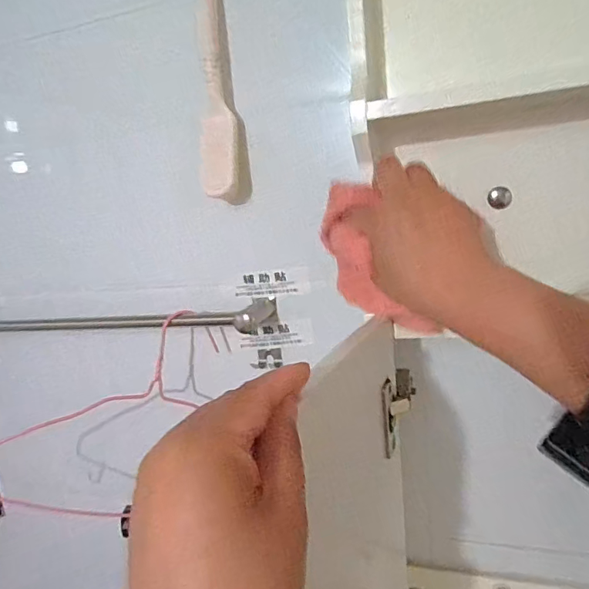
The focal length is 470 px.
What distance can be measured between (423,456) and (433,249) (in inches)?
12.23

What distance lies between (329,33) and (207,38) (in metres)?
0.117

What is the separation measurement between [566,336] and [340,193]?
8.06 inches

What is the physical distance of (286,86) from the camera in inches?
18.79

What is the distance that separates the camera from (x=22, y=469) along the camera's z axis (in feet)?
2.308

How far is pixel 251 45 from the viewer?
0.477 m

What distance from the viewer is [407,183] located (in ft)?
1.140

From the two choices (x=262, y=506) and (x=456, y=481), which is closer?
(x=262, y=506)

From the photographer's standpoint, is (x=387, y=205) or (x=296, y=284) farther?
(x=296, y=284)

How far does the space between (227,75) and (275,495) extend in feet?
1.395

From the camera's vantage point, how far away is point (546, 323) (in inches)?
10.29

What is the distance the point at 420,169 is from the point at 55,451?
641mm

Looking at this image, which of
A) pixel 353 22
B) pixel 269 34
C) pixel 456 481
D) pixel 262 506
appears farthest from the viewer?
pixel 456 481

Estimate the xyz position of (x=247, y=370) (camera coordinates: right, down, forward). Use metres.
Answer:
(-0.056, 0.090, 0.558)

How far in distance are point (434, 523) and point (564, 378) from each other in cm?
34.6

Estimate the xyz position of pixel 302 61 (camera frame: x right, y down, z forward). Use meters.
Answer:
(0.008, -0.228, 0.468)

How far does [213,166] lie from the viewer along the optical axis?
18.71 inches

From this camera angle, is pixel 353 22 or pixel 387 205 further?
pixel 353 22

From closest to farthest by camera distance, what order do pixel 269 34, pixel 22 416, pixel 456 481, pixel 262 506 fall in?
pixel 262 506
pixel 269 34
pixel 456 481
pixel 22 416

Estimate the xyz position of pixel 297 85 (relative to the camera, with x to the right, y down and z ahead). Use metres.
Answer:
(0.002, -0.208, 0.475)

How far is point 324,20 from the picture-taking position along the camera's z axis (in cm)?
45.2

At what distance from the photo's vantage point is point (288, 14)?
46.1 cm

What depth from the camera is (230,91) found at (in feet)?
1.605
